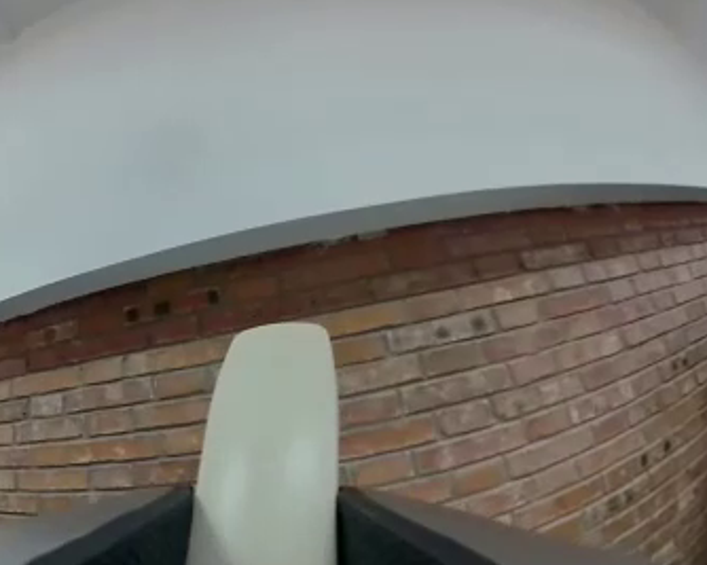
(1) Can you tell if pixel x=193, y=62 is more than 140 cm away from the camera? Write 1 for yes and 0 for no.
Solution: 0
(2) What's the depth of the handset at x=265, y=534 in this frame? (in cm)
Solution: 6.9 cm
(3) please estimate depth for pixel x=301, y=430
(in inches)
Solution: 3.5 in
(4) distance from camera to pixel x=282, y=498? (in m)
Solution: 0.075 m
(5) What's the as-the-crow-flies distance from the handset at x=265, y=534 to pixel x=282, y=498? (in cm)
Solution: 1.1 cm
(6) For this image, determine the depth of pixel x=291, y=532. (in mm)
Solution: 71 mm
